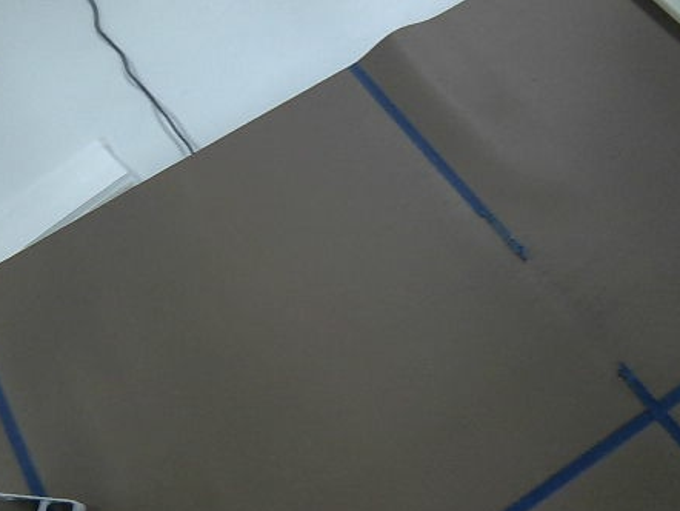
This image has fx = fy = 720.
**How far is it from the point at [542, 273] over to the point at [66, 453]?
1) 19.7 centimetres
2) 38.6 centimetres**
2

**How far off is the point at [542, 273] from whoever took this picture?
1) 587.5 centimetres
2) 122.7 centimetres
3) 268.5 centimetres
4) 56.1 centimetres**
4

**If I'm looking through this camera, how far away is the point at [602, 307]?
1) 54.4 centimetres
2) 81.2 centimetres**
1

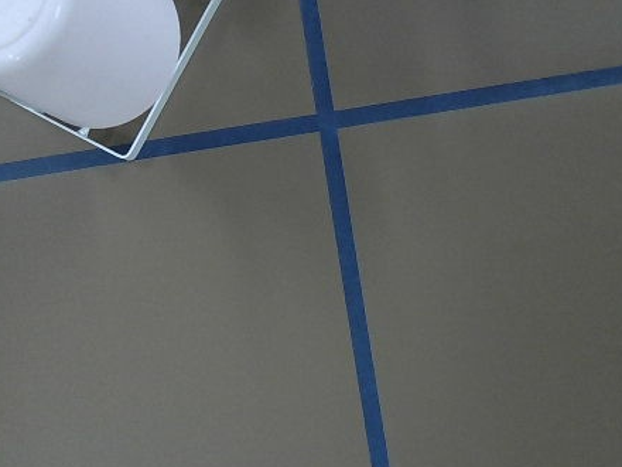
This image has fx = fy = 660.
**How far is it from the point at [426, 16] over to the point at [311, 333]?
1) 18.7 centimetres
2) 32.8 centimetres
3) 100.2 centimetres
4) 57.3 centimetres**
1

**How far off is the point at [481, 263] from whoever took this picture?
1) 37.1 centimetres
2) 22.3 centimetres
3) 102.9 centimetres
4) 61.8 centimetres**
1

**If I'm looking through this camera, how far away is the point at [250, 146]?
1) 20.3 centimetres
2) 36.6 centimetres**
2

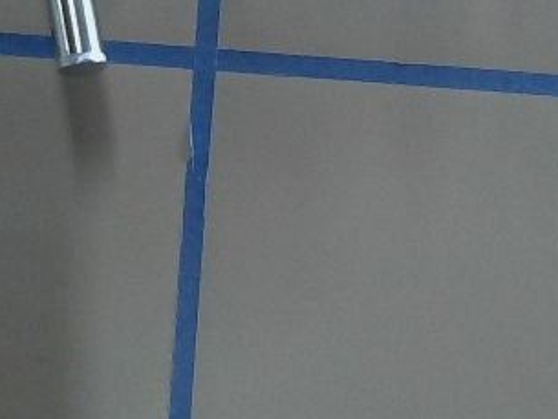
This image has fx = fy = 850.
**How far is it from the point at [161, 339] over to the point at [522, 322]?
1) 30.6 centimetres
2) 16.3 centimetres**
2

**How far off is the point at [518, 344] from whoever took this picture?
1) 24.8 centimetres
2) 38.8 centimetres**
2

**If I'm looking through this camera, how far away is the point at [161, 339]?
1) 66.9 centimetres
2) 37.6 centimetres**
2

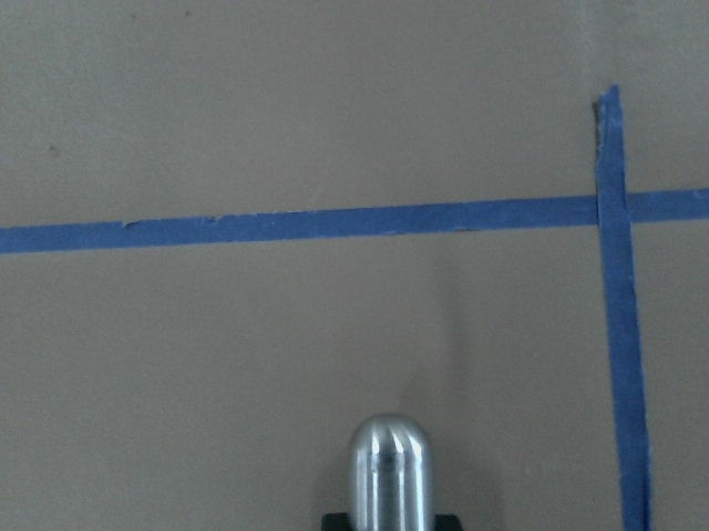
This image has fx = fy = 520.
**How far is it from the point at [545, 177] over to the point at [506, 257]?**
3.0 centimetres

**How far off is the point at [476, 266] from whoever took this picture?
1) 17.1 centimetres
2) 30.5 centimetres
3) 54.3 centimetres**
1

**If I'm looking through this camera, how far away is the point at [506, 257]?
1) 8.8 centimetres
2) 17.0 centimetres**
2

